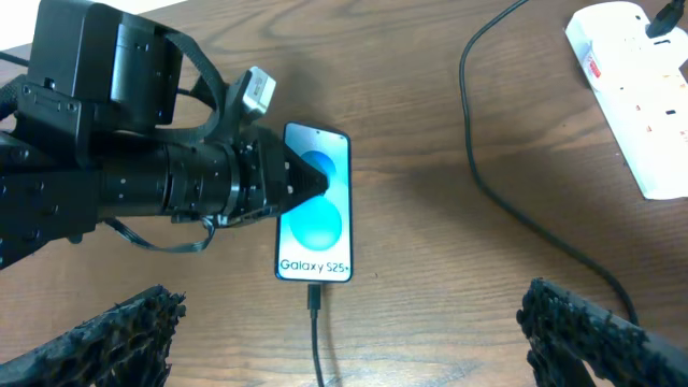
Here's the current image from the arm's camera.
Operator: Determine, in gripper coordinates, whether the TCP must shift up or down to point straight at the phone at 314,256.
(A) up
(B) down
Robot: B
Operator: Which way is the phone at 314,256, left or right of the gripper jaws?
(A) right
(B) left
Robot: B
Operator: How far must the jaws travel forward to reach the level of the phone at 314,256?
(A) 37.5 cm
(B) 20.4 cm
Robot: B
